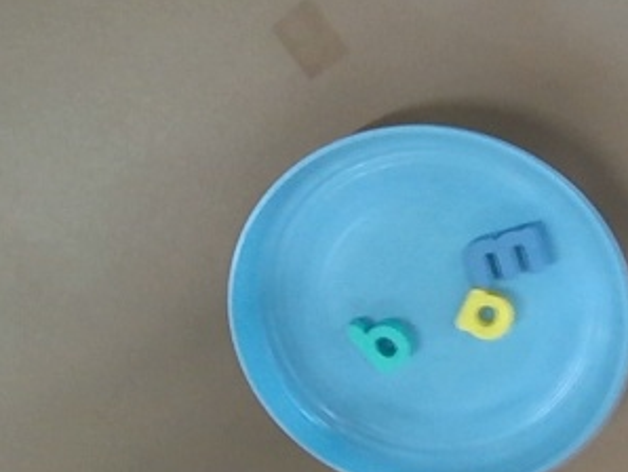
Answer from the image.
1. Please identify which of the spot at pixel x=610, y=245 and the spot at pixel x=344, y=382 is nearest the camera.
the spot at pixel x=610, y=245
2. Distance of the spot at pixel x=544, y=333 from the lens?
about 39.5 centimetres
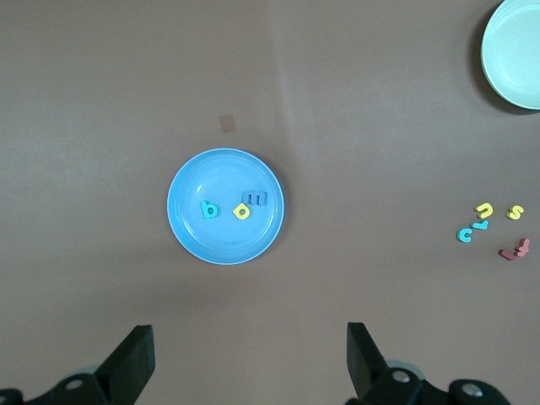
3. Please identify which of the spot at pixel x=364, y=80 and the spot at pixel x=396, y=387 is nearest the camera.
the spot at pixel x=396, y=387
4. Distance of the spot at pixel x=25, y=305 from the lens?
about 59.6 centimetres
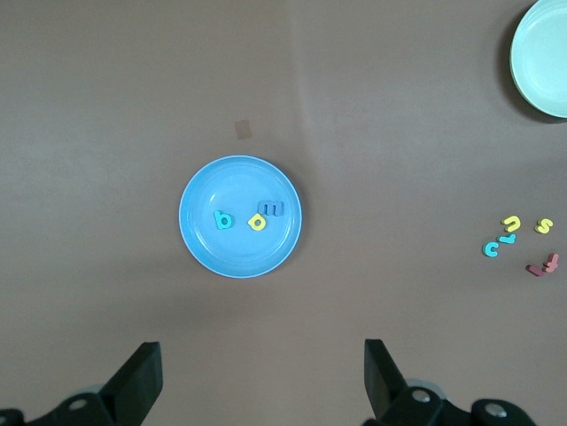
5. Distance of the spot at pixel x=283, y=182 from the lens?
about 55.6 centimetres
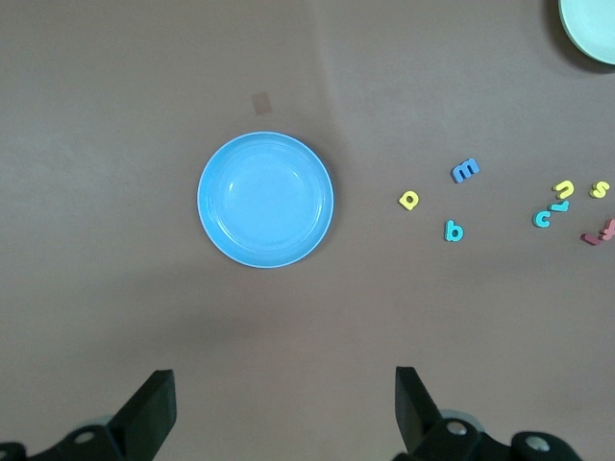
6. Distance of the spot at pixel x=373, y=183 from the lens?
about 56.2 centimetres
